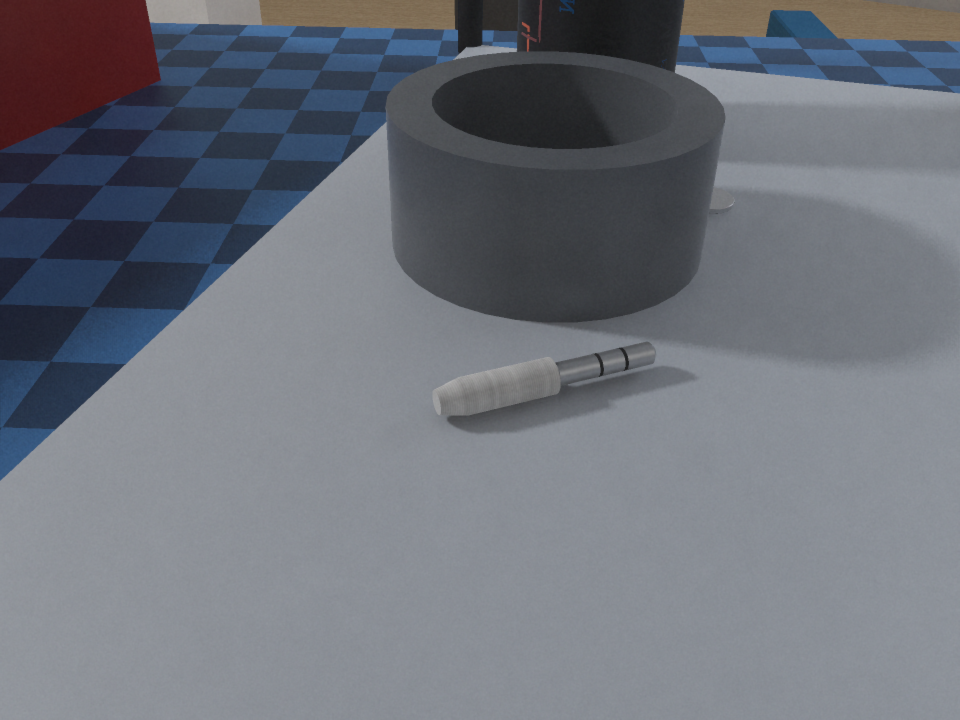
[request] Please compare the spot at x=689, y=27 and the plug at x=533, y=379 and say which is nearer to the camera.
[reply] the plug at x=533, y=379
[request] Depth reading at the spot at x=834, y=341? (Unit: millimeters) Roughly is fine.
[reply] about 260 mm
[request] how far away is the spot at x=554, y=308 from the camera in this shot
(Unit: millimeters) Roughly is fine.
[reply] about 264 mm
